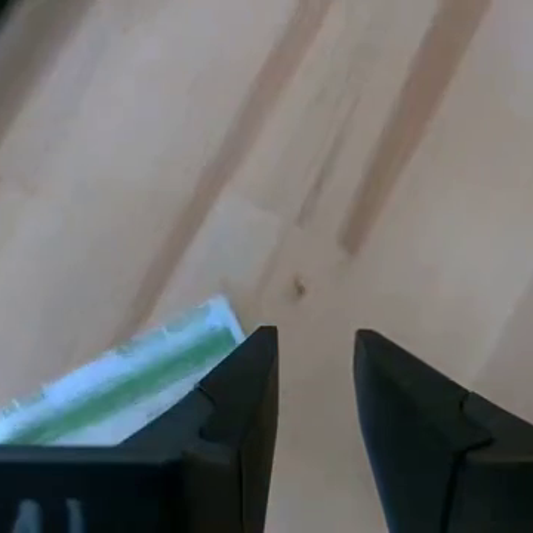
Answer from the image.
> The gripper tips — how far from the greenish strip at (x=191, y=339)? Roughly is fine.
Approx. 4 cm
